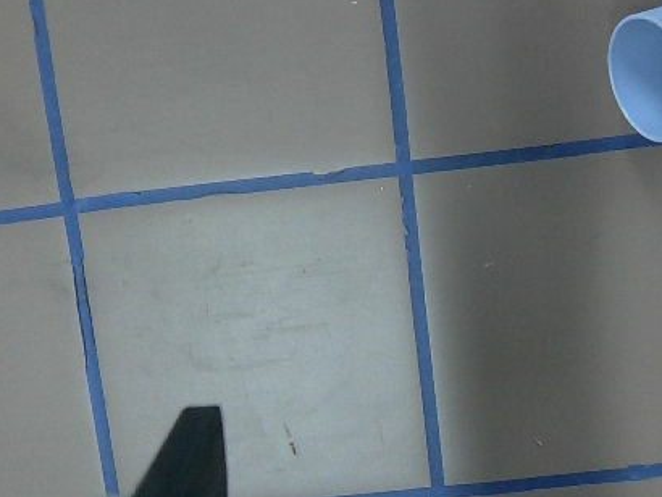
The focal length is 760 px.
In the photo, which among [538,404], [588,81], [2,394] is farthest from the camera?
[2,394]

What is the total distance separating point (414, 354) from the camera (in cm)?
54.3

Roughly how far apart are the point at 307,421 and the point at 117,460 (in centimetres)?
14.6

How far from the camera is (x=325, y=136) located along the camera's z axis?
0.530 metres

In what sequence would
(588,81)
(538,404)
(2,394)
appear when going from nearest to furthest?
(588,81) < (538,404) < (2,394)

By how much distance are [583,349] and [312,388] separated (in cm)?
19.8

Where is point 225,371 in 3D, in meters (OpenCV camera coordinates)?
(-0.076, 0.090, 0.560)

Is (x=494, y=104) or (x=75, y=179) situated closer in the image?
(x=494, y=104)

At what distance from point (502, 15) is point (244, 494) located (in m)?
0.392

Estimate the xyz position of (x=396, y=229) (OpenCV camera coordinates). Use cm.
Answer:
(4.6, -1.3, 53.2)

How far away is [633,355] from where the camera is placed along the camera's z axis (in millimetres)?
525

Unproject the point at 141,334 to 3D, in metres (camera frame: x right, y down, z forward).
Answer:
(-0.137, 0.063, 0.564)

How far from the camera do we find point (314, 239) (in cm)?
54.0

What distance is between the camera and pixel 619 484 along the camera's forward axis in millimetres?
538

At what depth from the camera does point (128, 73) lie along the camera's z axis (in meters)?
0.540

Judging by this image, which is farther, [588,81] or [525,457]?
[525,457]

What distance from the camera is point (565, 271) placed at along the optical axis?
0.522 metres

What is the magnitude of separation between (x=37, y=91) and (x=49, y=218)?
0.090 meters

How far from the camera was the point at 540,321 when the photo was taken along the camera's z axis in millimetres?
529

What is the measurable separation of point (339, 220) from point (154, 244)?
0.135m

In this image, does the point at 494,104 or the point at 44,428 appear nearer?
the point at 494,104

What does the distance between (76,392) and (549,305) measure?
0.351 metres

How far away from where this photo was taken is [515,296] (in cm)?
52.9
